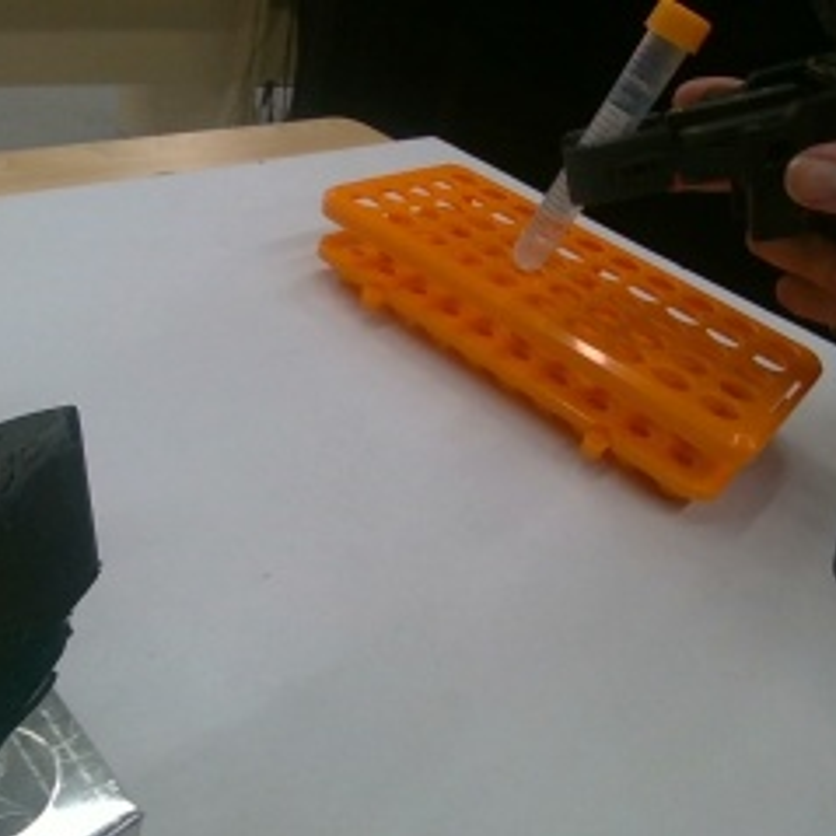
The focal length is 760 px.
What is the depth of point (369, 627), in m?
0.248
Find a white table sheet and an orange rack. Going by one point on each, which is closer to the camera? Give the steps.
White table sheet: pixel (424, 638), depth: about 25.0 cm
Orange rack: pixel (638, 358), depth: about 33.4 cm
Depths: 25.0 < 33.4
Closer to the camera: white table sheet
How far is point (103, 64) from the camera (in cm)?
159.3
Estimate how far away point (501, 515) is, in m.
0.305
